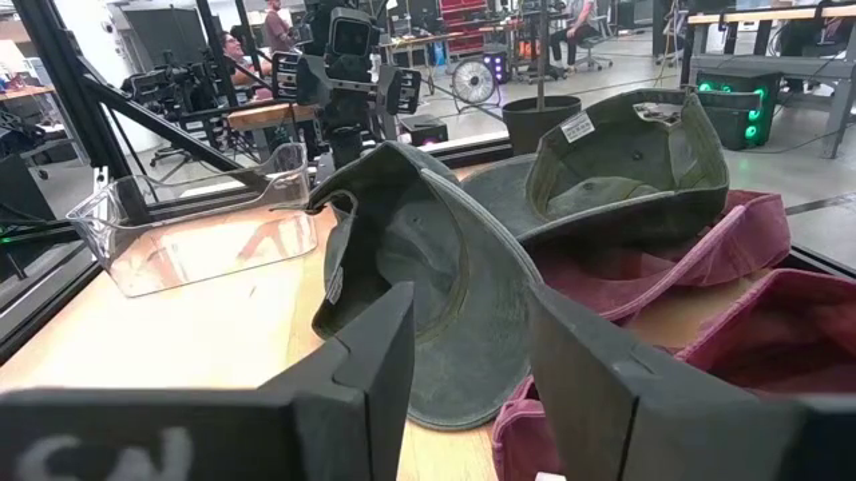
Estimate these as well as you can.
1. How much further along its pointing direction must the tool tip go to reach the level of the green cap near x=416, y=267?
About 26.6 cm
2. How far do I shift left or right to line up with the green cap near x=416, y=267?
2.1 cm left
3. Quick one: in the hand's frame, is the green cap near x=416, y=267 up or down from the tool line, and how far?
10.7 cm down
